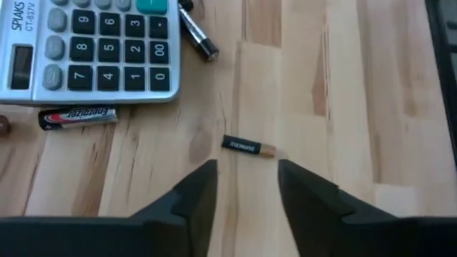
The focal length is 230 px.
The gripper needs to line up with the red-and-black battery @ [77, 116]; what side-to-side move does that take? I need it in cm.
12 cm left.
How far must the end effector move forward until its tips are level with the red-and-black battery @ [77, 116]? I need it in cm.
6 cm.
